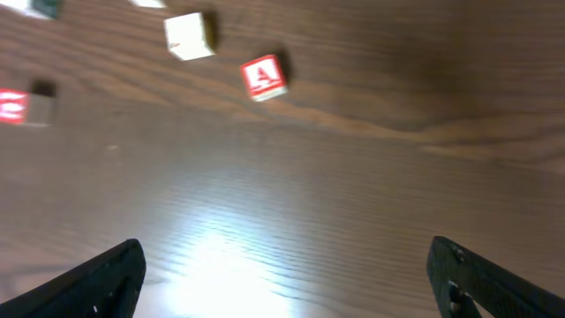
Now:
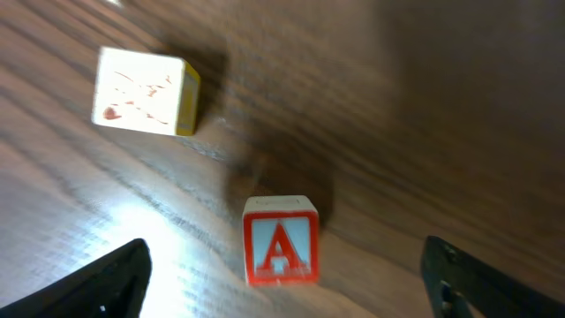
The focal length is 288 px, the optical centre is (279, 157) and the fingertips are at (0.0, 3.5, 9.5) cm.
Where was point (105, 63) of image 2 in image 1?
[167, 24]
